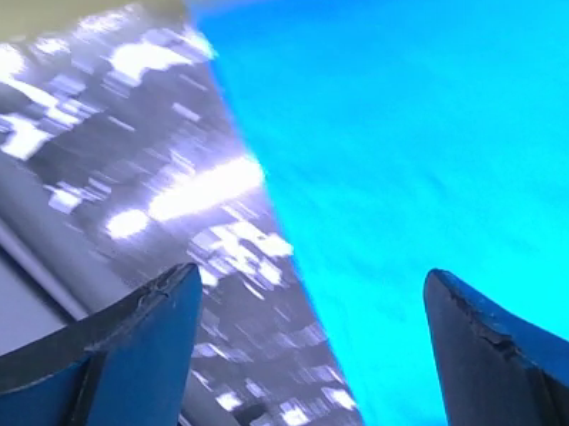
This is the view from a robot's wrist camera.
Relative to the end effector, the blue cloth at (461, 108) falls on the right.
The gripper's remaining advance to be level with the blue cloth is 5.4 in.
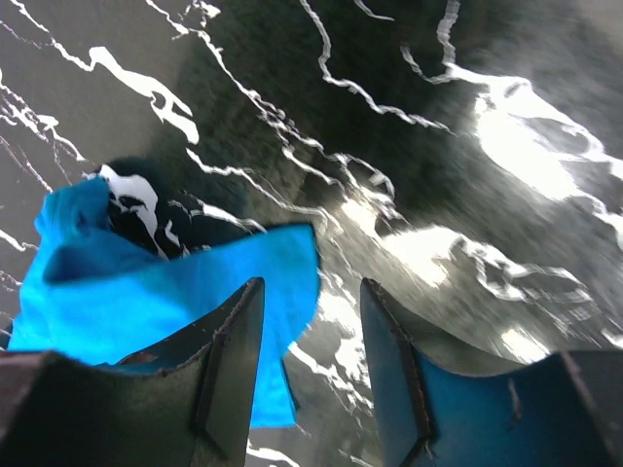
Relative to the end effector, the blue cloth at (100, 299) falls on the left.
